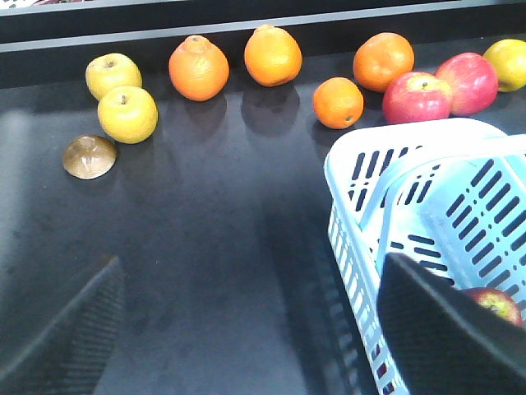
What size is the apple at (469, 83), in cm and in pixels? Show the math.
Actual size: about 8.9 cm
Edge pixels: (457, 54), (481, 109)
Size in the image = sqrt((481 - 457)^2 + (109 - 54)^2) = 60 px
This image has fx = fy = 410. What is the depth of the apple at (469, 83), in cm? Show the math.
Depth = focal length * actual size / size in the image = 410 * 8.9 / 60 = 60.8 cm
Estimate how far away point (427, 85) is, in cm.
57.7
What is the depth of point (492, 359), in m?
0.072
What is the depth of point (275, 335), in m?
0.442
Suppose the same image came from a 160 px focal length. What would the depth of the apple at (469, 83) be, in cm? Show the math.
Depth = focal length * actual size / size in the image = 160 * 8.9 / 60 = 23.7 cm
